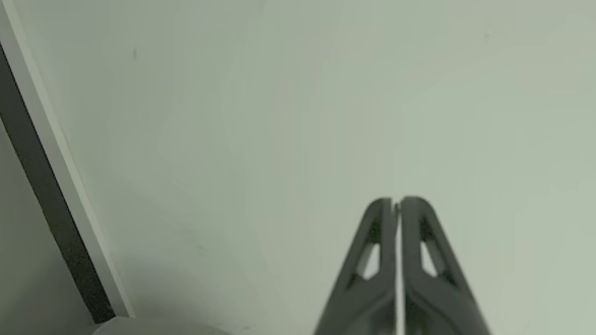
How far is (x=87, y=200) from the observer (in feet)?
2.557

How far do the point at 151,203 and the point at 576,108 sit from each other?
1.974 ft

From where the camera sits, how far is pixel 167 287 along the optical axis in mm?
857

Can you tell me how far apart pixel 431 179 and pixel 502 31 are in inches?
8.63

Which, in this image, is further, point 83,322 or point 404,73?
point 83,322

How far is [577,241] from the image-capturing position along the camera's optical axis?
2.231 ft

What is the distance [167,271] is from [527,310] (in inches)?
23.24

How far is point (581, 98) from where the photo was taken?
571mm

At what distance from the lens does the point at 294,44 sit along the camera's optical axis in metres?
0.602

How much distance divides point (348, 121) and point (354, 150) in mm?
45

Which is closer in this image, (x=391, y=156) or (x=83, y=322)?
(x=391, y=156)

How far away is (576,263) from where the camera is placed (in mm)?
702

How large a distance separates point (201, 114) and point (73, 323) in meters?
0.440

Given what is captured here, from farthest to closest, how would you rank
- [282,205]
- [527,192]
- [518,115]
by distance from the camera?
[282,205]
[527,192]
[518,115]

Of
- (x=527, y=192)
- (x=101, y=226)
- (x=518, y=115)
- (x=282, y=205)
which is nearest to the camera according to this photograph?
(x=518, y=115)

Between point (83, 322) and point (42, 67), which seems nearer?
point (42, 67)

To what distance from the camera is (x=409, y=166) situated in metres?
0.665

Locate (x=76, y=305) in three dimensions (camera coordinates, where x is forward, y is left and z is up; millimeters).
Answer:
(866, 353, -223)

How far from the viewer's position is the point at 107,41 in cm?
64.1

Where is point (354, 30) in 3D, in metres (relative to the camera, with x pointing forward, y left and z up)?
(0.580, -0.067, 0.160)

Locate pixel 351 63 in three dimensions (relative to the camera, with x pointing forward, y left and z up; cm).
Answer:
(60.3, -6.6, 12.7)

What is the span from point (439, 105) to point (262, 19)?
0.237 metres

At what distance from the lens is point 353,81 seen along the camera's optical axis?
0.615 m
